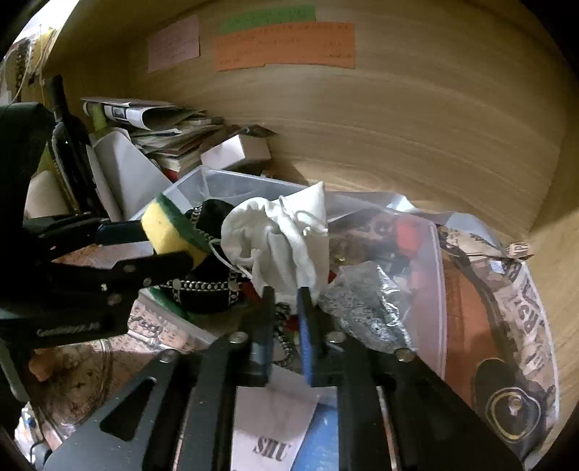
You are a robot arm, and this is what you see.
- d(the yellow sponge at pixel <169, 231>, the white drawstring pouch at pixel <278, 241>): 7 cm
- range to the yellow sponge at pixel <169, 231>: 14 cm
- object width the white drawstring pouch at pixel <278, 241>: 7 cm
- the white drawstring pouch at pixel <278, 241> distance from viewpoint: 15 cm
